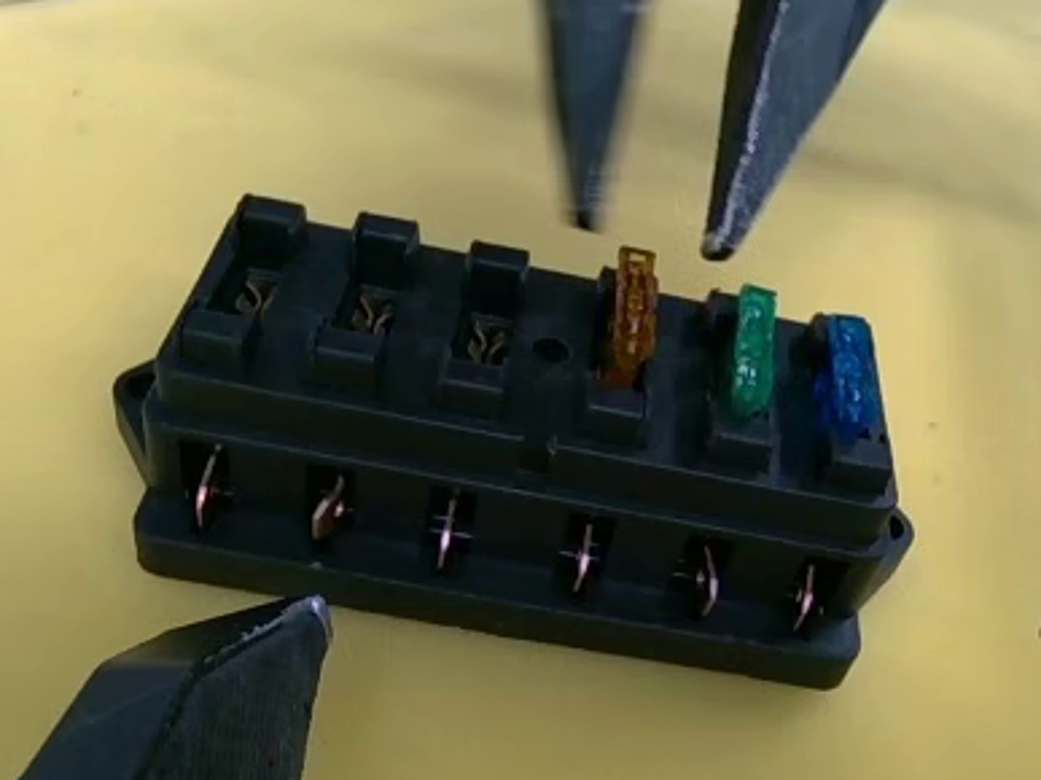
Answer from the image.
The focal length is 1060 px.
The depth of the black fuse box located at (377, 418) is 12.5 centimetres.
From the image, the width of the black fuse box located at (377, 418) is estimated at 4.9 centimetres.
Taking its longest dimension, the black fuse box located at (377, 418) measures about 10.5 centimetres.
